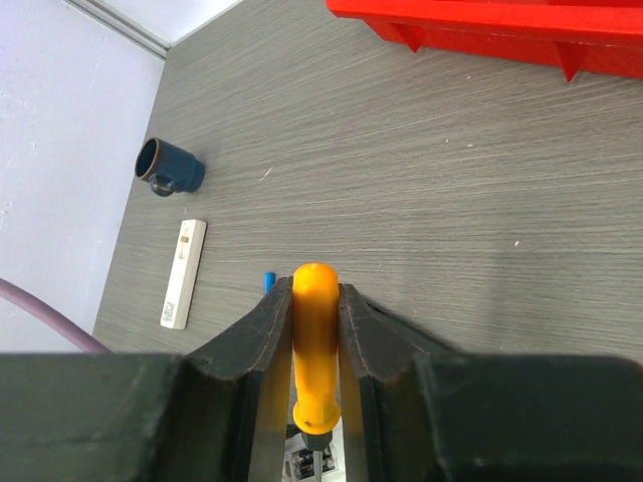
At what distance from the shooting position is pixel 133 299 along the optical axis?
645mm

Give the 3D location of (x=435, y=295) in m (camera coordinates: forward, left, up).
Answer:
(0.305, -0.087, -0.043)

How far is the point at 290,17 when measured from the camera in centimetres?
54.0

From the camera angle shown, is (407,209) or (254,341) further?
(407,209)

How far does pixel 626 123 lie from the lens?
0.248m

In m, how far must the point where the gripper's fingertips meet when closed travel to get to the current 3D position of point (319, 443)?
0.067

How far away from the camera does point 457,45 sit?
326 mm

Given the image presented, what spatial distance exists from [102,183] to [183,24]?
1.177ft

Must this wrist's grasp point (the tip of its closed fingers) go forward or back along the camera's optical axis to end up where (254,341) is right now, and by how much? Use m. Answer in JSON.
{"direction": "back", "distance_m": 0.063}

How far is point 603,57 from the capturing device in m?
0.238

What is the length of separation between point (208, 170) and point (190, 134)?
114 mm

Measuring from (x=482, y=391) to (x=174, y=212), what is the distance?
64.5 cm

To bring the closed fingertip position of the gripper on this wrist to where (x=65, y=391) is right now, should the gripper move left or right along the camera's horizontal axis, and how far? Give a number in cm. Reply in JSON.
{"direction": "left", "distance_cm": 1.8}

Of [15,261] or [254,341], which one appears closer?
[254,341]

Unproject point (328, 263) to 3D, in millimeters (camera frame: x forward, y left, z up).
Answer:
(385, -5, -23)

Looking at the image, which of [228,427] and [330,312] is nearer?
[228,427]

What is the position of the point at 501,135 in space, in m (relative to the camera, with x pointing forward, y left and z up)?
(0.301, -0.138, 0.081)

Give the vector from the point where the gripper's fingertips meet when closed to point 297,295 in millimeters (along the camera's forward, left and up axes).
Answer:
(-24, 5, 0)

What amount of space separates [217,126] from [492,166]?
43.5 centimetres

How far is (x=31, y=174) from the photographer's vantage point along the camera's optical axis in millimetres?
703

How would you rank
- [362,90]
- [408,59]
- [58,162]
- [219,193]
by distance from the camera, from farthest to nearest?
[58,162] → [219,193] → [362,90] → [408,59]

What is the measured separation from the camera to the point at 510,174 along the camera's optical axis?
0.289 meters

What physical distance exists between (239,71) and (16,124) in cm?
42.6

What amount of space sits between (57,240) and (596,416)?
0.876 metres

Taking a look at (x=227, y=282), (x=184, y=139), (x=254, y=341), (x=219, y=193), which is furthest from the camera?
(x=184, y=139)

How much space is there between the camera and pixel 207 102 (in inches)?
25.29

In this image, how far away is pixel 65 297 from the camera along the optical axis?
29.40 inches
